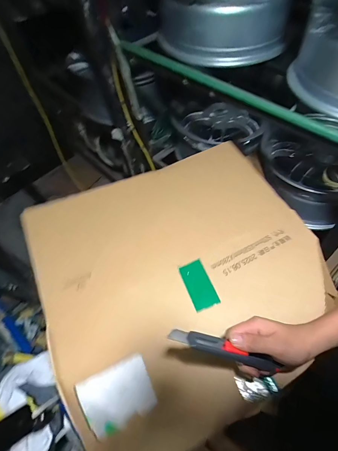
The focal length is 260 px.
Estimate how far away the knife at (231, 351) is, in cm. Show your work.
Opposite edges: (170, 331), (282, 367)
Real size across the view: about 15.9 cm
Apparent size = sqrt((282 - 170)^2 + (367 - 331)^2) = 118 px
Distance = focal length * real size / apparent size = 260 * 15.9 / 118 = 35.0 cm
